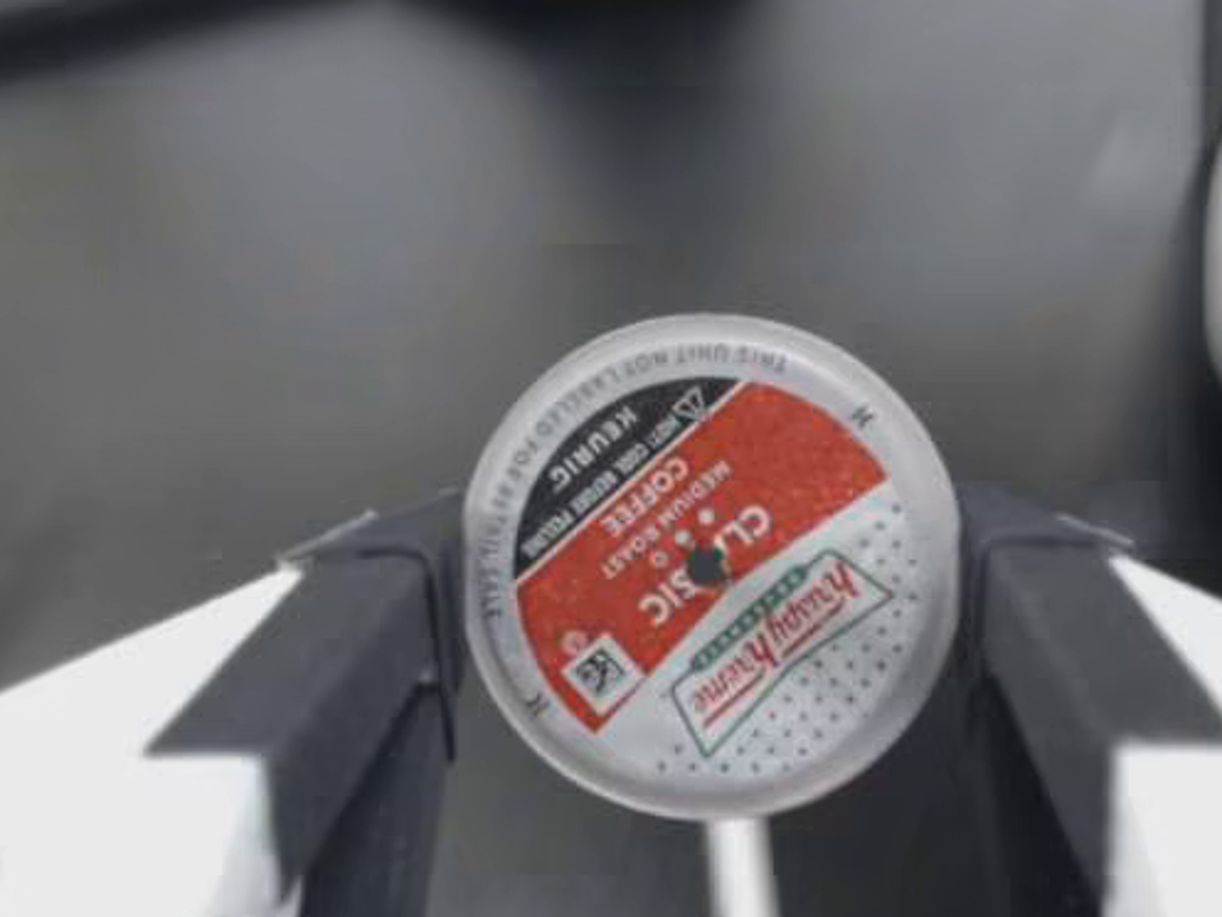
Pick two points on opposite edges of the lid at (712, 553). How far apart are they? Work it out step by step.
Physical size ≈ 3.9 cm
Edges: (712, 316), (712, 817)
Size in the image = 817 - 316 = 501 px
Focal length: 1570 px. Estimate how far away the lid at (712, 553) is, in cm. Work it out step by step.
Distance from the camera = focal length × physical size / size in the image = 1570 × 3.9 / 501 = 12.2 cm
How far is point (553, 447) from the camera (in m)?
0.123
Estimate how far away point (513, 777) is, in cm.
39.8
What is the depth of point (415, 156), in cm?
55.4
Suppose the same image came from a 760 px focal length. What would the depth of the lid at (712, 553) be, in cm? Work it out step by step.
Distance from the camera = focal length × physical size / size in the image = 760 × 3.9 / 501 = 5.9 cm
